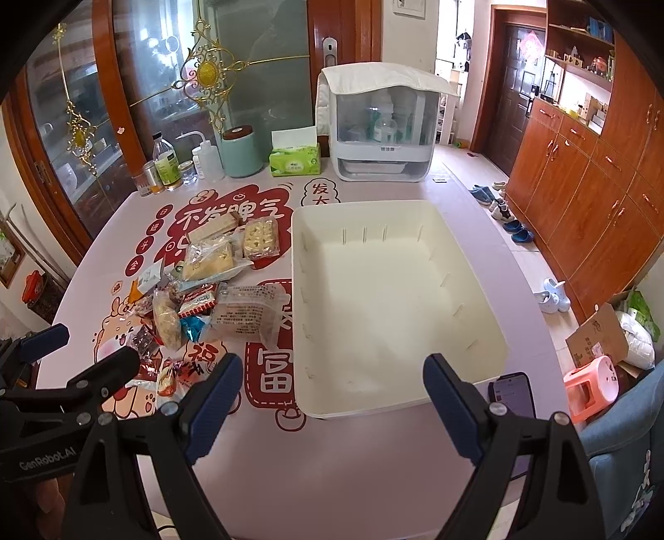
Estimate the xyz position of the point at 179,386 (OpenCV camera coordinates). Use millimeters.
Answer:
(-189, 124, 255)

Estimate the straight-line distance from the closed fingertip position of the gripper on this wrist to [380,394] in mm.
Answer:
210

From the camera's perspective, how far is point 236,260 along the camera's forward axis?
1.348 ft

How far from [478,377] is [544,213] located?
1865 millimetres

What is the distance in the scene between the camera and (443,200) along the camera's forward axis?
1.825 ft

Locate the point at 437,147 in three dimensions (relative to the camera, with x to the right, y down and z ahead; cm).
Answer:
(123.7, -163.8, 250.6)

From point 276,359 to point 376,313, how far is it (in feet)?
0.525

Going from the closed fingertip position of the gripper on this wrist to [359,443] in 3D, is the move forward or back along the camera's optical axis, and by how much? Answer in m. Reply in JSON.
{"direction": "forward", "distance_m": 0.137}

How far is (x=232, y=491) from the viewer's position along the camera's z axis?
0.723 ft

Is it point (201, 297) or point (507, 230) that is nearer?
point (201, 297)

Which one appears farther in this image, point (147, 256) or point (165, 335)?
point (147, 256)

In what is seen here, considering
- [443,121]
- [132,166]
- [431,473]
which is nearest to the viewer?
[431,473]

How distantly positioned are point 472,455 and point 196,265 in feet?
1.402

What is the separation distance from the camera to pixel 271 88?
1.774 feet

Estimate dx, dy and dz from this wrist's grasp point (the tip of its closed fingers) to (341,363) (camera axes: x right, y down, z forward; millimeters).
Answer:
(11, 67, 199)

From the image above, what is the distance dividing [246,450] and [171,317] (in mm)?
213

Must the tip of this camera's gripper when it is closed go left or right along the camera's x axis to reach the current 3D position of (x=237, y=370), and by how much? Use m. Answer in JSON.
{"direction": "left", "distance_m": 0.045}

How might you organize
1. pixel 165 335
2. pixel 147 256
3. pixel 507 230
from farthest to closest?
pixel 507 230 → pixel 147 256 → pixel 165 335

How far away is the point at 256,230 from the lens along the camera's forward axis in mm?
458

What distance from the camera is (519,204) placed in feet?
5.274

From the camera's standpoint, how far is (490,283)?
405 millimetres

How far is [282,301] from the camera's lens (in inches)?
14.49

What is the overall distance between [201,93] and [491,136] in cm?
317.7

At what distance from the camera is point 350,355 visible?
1.098 ft

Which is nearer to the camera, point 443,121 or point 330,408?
point 330,408

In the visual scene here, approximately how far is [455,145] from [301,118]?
2.875 meters

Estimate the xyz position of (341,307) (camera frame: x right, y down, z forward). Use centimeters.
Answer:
(1.3, 3.2, 38.0)
